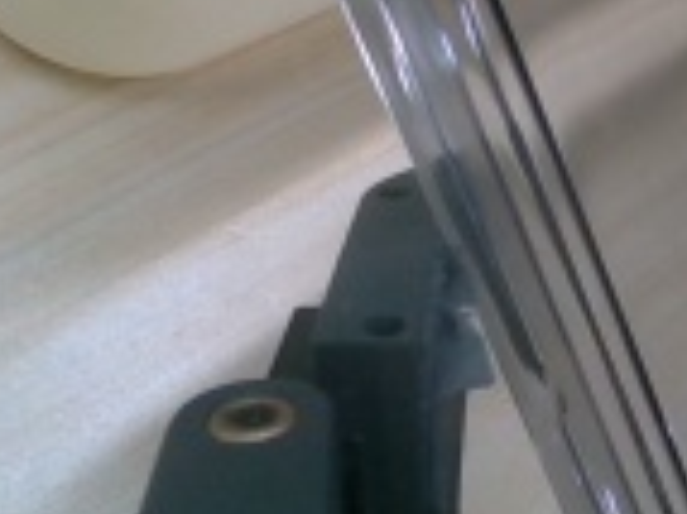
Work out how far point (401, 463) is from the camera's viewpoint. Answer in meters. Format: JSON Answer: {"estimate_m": 0.077}
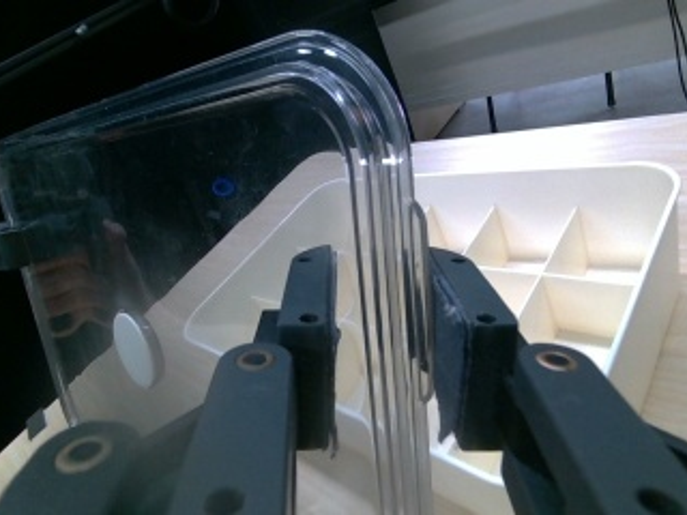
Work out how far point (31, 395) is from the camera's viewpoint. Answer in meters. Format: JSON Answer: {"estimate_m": 1.239}
